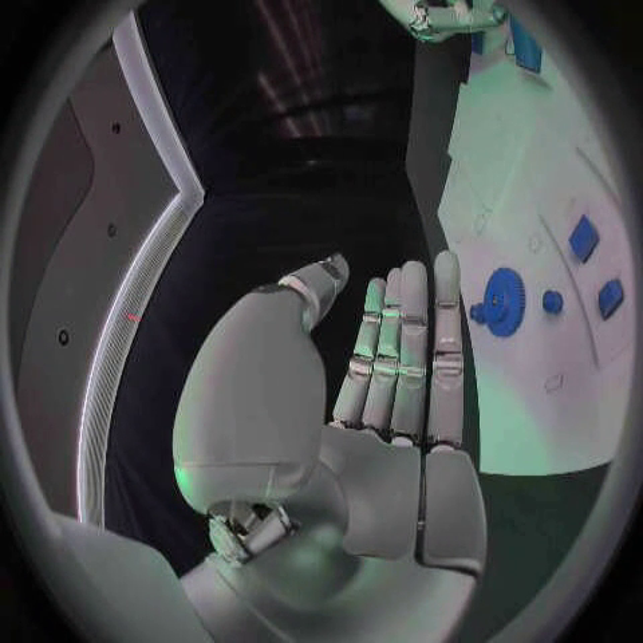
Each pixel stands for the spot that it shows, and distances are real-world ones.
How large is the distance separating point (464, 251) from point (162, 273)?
4.883ft

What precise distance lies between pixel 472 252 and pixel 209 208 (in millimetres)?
1560

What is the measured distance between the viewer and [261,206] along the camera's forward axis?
99.6cm

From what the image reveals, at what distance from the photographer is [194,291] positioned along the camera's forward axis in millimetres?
808

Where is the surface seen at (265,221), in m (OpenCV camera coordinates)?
(-0.322, -0.446, 0.927)

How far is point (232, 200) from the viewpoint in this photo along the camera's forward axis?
110.4 cm

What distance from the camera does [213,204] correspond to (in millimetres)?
1147

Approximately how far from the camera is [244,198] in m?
1.077

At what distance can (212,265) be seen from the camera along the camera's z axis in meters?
0.858

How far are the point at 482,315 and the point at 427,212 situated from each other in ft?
1.191

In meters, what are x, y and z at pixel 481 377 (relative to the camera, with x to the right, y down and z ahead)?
(0.200, 0.056, 0.175)

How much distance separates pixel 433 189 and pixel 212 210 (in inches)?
54.51

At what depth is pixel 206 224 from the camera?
104.2cm

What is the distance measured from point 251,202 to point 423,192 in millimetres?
1028

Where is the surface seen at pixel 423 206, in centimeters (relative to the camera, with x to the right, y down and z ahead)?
(29.6, -27.2, 45.0)

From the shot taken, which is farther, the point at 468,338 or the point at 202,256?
the point at 202,256

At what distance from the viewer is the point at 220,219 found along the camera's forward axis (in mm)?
1033

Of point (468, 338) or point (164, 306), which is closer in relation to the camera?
point (468, 338)

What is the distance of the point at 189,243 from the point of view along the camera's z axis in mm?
996

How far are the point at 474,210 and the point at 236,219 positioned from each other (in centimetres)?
117.5
